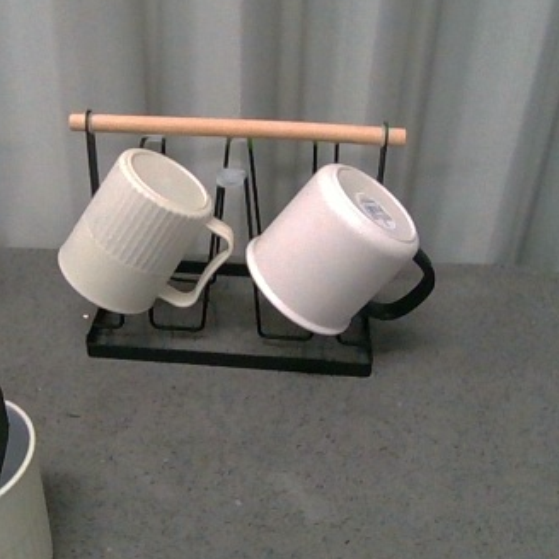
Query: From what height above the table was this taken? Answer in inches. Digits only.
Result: 13.7
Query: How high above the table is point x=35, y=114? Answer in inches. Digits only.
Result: 5.6
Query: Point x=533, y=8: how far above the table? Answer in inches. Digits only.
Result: 9.6
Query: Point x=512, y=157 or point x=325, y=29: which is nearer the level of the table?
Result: point x=512, y=157
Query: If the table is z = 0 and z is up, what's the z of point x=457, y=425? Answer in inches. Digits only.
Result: 0.0
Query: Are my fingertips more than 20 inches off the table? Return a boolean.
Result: False
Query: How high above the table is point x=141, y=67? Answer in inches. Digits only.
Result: 7.2
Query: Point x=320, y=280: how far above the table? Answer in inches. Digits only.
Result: 4.1
